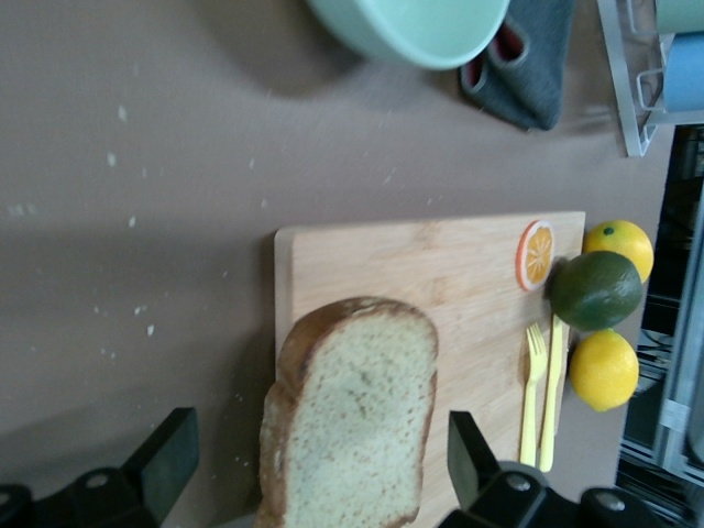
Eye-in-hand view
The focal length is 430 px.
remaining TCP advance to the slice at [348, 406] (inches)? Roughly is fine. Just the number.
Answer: 2
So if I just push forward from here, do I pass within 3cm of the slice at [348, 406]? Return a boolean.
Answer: True
